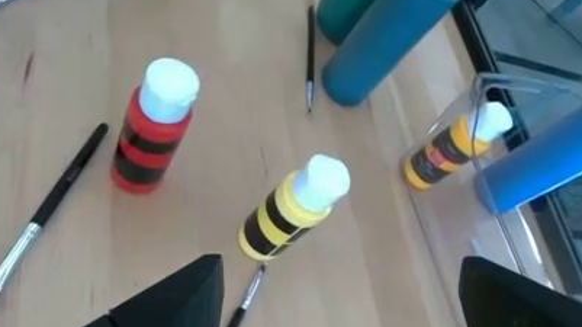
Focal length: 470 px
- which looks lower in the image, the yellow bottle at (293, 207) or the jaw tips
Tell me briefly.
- The jaw tips are lower in the image.
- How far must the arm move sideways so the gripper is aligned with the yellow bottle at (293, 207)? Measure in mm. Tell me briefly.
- Something like 16 mm left.
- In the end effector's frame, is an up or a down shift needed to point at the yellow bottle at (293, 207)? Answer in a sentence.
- It's down in the gripper's frame.
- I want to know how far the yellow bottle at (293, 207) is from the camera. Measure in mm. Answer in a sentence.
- It's 272 mm away.
